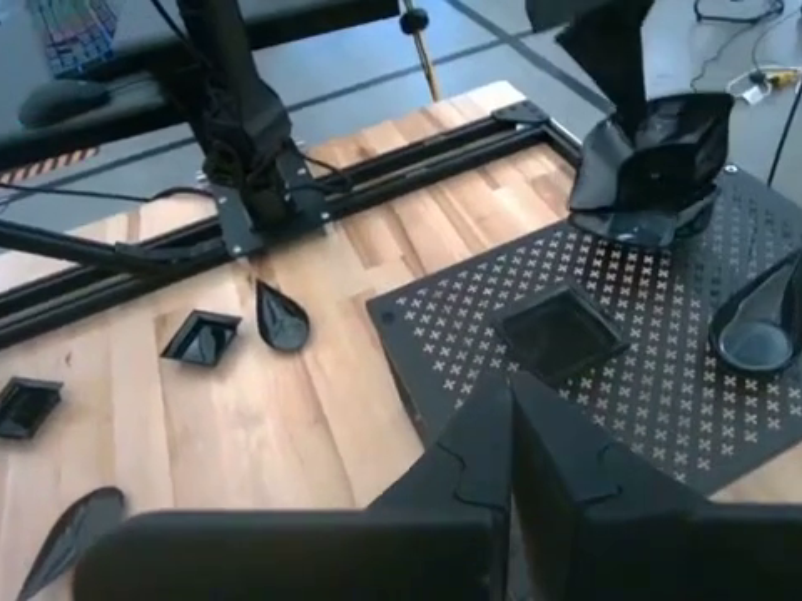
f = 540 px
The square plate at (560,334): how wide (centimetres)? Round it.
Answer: 6
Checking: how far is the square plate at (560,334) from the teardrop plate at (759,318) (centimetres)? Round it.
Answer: 12
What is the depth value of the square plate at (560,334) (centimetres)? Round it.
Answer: 33
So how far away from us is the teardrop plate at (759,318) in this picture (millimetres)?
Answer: 321
